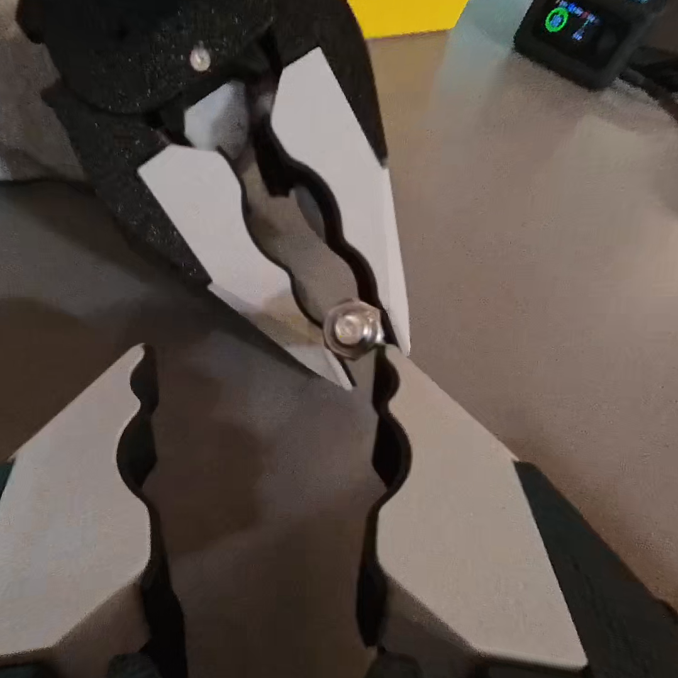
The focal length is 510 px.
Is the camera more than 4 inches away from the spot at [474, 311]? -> Yep.
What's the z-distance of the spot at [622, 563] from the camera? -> 0.078 meters.
